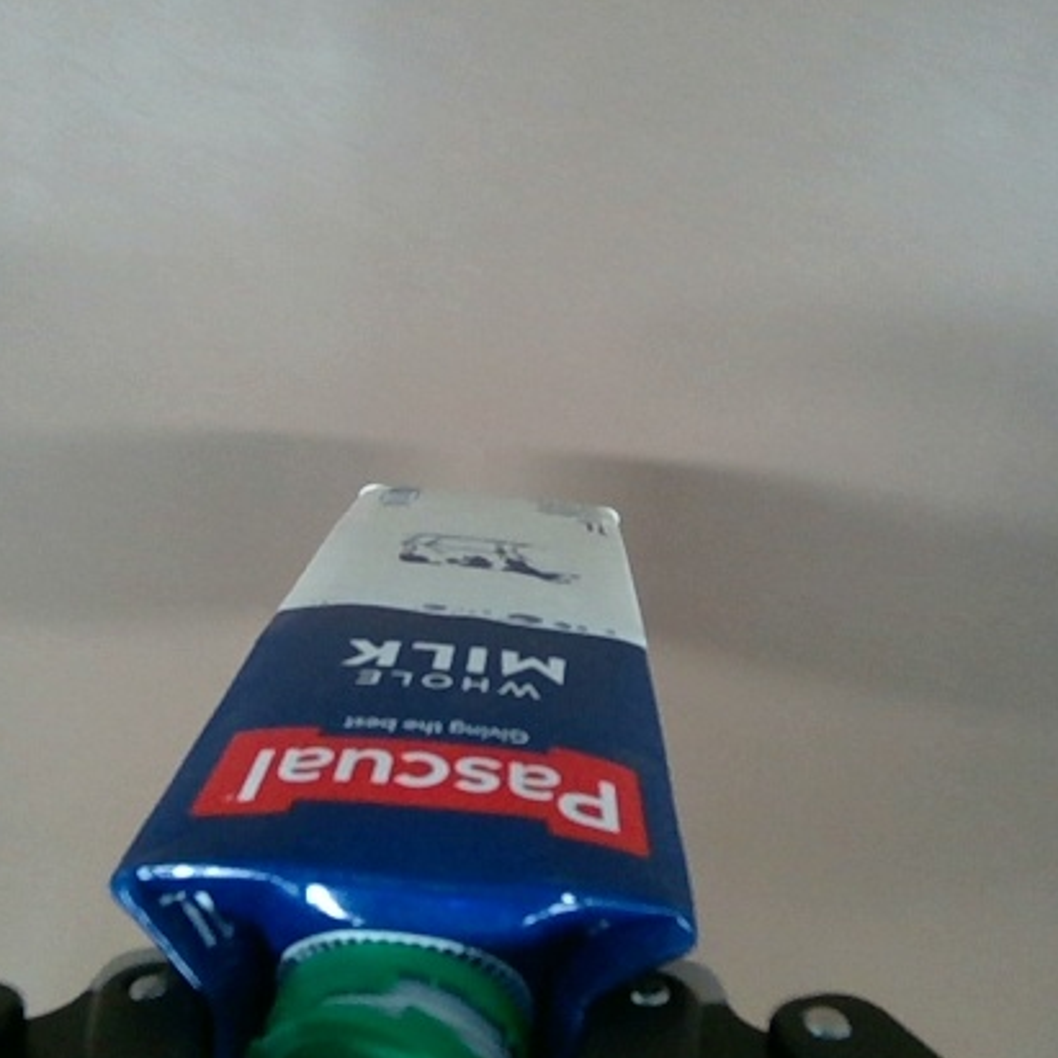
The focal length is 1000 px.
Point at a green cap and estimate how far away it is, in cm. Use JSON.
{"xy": [395, 1054], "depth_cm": 10.0}
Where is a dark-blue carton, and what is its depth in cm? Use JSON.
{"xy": [444, 758], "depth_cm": 12.9}
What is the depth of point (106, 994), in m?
0.115
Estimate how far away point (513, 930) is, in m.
0.106
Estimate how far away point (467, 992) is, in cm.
10.6
